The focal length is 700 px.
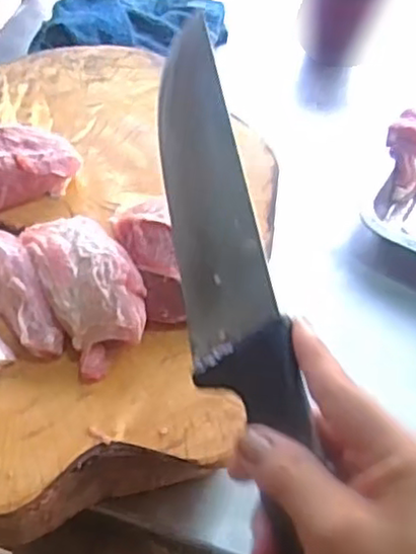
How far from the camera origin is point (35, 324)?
43.8cm

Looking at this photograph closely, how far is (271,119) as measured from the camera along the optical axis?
2.553ft

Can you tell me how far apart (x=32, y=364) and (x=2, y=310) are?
4.3 centimetres

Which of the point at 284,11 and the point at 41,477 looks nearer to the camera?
the point at 41,477

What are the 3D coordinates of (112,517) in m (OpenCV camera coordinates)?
(-0.067, 0.167, 0.485)

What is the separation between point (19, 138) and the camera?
511 millimetres

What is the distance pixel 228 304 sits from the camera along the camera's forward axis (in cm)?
34.4

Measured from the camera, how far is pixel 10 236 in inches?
18.86

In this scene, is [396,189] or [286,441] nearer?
[286,441]

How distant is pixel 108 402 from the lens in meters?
0.43

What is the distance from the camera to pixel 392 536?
0.26 m

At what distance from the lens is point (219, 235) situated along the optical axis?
353 millimetres

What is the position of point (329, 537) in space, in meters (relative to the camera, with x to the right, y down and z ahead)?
(0.046, 0.098, 0.266)

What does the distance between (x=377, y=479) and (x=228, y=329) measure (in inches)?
3.95

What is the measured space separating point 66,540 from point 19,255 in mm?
206

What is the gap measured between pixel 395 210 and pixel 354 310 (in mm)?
109

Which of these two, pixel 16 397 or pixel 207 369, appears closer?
pixel 207 369

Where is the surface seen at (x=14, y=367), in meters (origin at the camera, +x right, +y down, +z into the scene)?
(-0.123, 0.058, 0.442)

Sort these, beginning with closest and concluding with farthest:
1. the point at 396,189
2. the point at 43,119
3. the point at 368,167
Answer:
the point at 43,119, the point at 396,189, the point at 368,167

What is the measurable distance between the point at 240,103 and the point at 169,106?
42.1cm

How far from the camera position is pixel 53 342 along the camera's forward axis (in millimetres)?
438

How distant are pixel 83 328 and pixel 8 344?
2.15 inches

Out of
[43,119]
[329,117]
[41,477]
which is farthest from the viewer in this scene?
[329,117]
